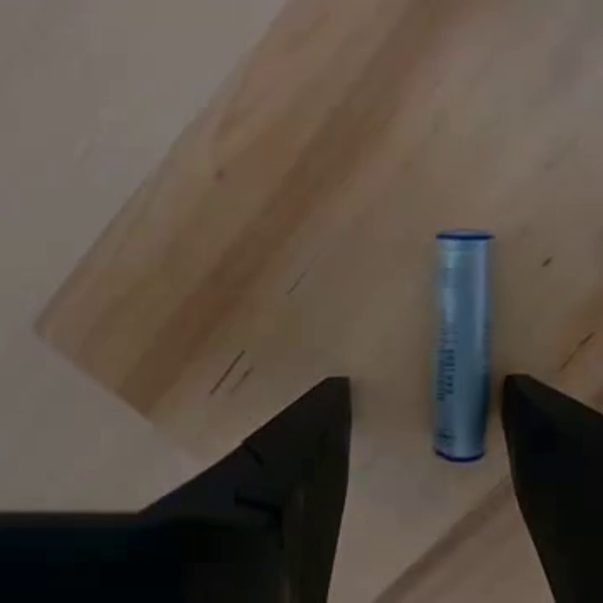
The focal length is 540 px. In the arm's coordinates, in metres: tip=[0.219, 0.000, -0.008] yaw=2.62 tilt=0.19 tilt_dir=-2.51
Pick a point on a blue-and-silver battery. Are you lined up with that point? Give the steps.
Blue-and-silver battery: at (464, 342)
Where the gripper would land: (422, 401)
Offset right in the image: about 0.007 m
Offset up in the image: about 0.014 m
Image right, in the arm's axes = (cos(yaw), sin(yaw)) = (cos(2.62), sin(2.62)) = (-0.867, 0.498)
Image up, in the arm's axes = (-sin(yaw), cos(yaw)) = (-0.498, -0.867)
Move = offset right * image right + offset up * image up = 0.007 * (-0.867, 0.498) + 0.014 * (-0.498, -0.867) = (-0.013, -0.009) m
Goal = tip + move = (0.219, 0.000) + (-0.013, -0.009) = (0.206, -0.009) m
Distance to move = sqrt((-0.013)^2 + (-0.009)^2) = 0.016 m
Lined up (within 0.02 m)? 0.016 < 0.02, so yes
